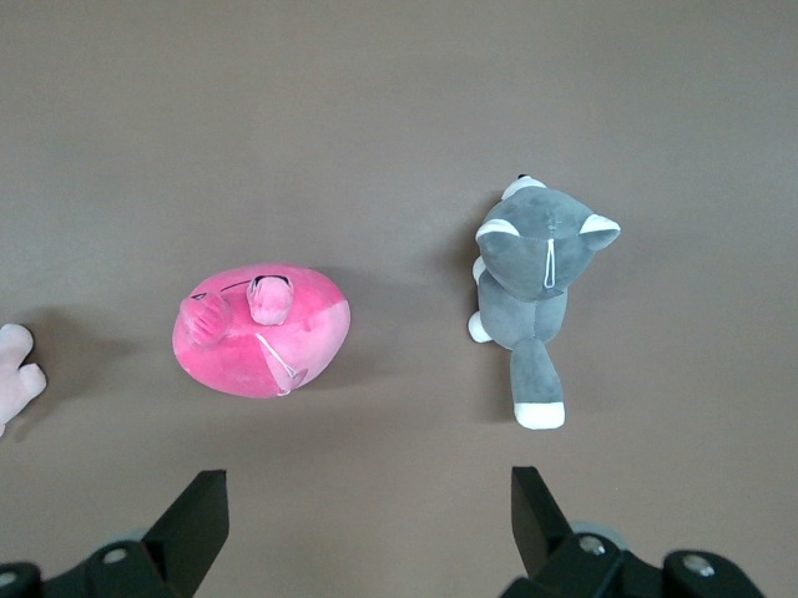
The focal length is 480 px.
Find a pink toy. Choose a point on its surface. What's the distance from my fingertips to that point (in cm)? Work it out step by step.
Where the fingertips would meet: at (370, 476), depth ≈ 16.4 cm
Pink toy: at (262, 327), depth ≈ 45.6 cm
Forward = object depth − fingertip depth = 45.6 − 16.4 = 29.2 cm
Right of the fingertips ≈ -12.1 cm
Down from the fingertips ≈ -3.5 cm
Total distance = √(forward² + right² + down²) = √(29.2² + (-12.1)² + (-3.5)²) = 31.8 cm
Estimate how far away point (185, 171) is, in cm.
59.8
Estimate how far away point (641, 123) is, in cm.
60.4
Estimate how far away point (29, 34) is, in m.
0.586
